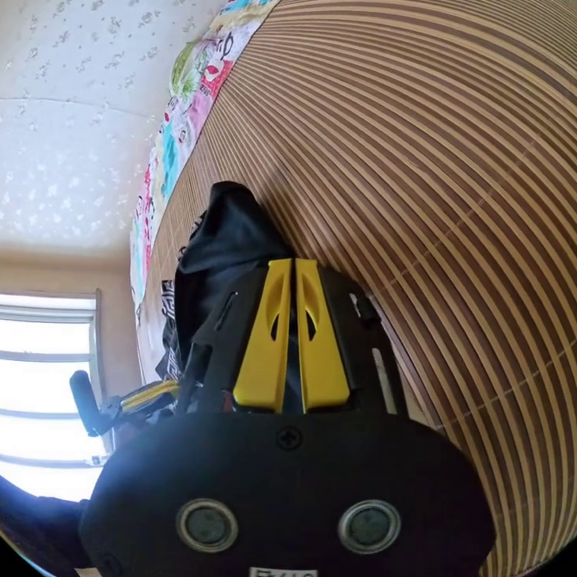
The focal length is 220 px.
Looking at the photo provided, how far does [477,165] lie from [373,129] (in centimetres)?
6.8

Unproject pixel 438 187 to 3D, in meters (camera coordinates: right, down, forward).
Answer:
(0.075, -0.048, 0.087)

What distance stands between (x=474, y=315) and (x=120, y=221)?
5.272 ft

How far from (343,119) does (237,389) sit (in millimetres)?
170

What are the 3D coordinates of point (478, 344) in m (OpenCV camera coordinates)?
(0.084, 0.027, 0.076)

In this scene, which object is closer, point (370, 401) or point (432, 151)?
point (370, 401)

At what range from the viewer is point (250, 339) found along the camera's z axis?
77mm

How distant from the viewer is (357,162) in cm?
12.1

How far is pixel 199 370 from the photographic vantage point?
0.069 metres

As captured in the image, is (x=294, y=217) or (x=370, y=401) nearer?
(x=370, y=401)

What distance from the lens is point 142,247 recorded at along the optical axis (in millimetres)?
795

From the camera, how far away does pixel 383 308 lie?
11.2 cm

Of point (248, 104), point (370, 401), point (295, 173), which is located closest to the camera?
point (370, 401)

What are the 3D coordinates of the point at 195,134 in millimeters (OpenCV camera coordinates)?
(-220, -350, 410)

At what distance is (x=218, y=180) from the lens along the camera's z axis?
0.274m

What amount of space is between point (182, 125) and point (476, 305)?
0.772 metres

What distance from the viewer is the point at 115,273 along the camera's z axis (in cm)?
132.1

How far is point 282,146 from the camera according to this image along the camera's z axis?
0.563 ft

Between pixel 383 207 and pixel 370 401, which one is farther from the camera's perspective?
pixel 383 207

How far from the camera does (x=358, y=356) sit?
7.2cm

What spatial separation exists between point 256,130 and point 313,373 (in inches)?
9.56

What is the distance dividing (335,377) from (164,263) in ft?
1.698

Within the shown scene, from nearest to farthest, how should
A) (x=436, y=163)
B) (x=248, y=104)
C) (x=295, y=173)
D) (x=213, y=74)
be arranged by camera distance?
(x=436, y=163)
(x=295, y=173)
(x=248, y=104)
(x=213, y=74)
